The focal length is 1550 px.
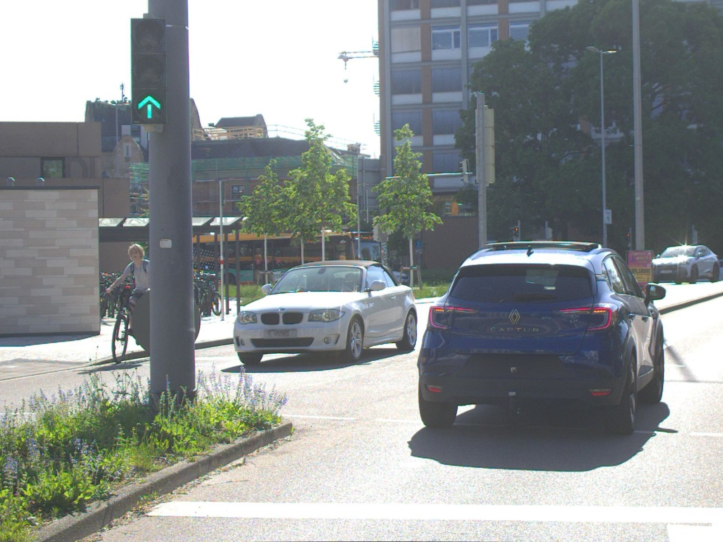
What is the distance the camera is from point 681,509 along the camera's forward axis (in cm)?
931

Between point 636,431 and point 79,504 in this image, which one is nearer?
point 79,504

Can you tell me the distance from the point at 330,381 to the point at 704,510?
8926 mm

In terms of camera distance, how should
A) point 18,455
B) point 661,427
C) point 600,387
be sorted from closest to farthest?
point 18,455, point 600,387, point 661,427

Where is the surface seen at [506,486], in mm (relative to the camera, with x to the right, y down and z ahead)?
(937, 1382, 9995)

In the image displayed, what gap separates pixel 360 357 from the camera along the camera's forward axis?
21.4 meters

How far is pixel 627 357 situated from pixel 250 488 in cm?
362

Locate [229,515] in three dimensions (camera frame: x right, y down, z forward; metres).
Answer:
(-0.76, 1.40, 8.94)

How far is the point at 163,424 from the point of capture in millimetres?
10963

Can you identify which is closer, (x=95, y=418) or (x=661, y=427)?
(x=95, y=418)

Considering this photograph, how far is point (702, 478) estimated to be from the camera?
415 inches

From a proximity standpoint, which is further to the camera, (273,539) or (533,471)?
(533,471)

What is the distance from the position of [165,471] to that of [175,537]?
1646mm

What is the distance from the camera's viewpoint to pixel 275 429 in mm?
12101

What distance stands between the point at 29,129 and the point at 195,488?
59.0m

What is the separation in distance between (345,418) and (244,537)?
5.66 metres

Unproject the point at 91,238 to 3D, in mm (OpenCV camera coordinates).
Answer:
(-5253, -620, 30103)

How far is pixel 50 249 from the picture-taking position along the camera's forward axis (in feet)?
98.1

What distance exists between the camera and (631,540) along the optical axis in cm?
830

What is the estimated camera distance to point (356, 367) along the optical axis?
20.2 metres

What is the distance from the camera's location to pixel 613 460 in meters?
11.3

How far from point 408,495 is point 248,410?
10.2ft

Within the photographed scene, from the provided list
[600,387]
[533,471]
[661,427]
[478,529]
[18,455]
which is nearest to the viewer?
[478,529]
